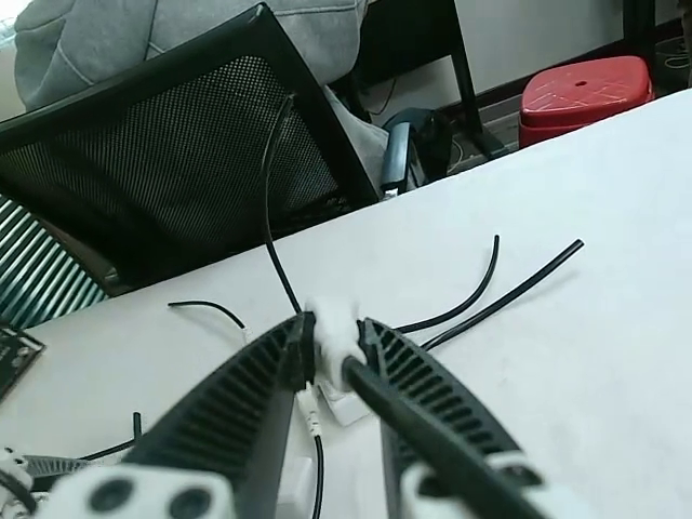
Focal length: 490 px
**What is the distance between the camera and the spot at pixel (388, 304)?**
350 mm

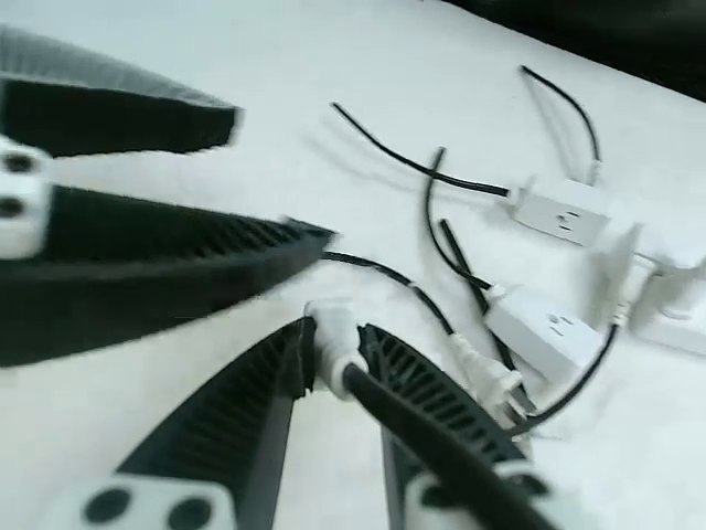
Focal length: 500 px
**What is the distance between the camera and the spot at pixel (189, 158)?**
351 mm

